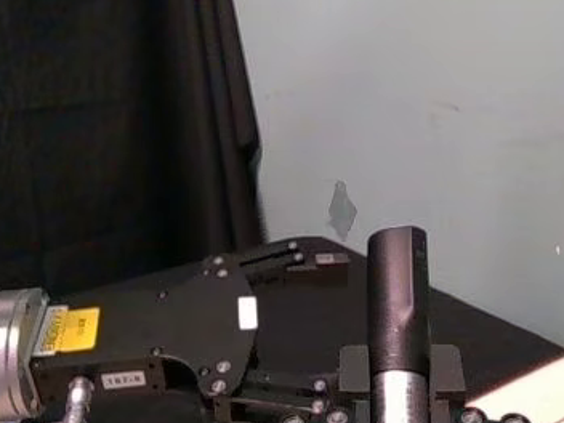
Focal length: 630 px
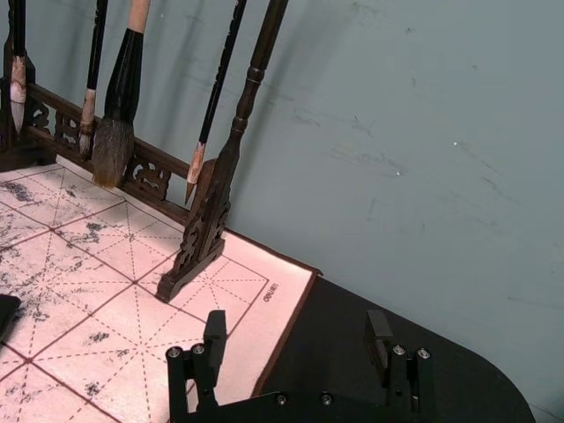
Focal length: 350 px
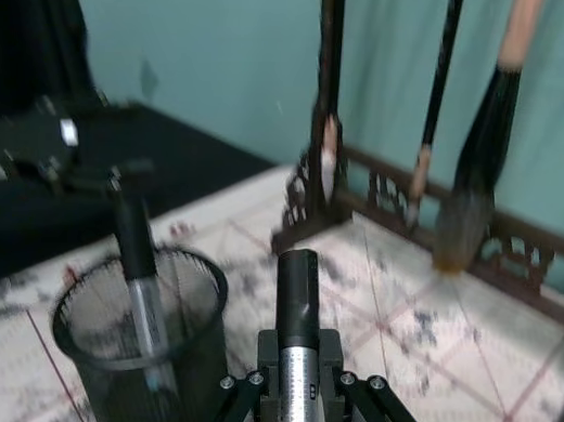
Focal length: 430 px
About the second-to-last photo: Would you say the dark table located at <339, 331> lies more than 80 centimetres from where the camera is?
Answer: No.
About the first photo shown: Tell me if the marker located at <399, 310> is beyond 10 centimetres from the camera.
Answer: Yes.
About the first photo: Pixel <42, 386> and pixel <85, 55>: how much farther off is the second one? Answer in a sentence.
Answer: Behind pixel <42, 386>, at a greater camera distance, sits pixel <85, 55>, by 58.8 centimetres.
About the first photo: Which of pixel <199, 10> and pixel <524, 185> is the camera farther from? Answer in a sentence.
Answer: Of pixel <199, 10> and pixel <524, 185>, the one with the larger depth is pixel <199, 10>.
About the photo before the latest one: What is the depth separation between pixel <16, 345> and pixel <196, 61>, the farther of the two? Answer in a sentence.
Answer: The distance from the camera to pixel <196, 61> minus the distance to pixel <16, 345> comes out to 16.5 centimetres.
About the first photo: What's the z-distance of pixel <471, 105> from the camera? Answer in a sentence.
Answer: Along the camera's viewing axis, pixel <471, 105> is 52.6 centimetres out.
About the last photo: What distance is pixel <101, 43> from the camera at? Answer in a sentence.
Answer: Pixel <101, 43> is at a depth of 82.0 centimetres.
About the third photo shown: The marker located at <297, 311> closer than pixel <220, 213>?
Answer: Yes.
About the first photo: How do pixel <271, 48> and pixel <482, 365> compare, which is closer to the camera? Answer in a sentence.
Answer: For pixel <271, 48> versus pixel <482, 365>, closer to the camera is pixel <482, 365>.
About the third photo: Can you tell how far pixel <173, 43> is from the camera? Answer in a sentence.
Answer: Pixel <173, 43> has a depth from the camera of 64.5 centimetres.
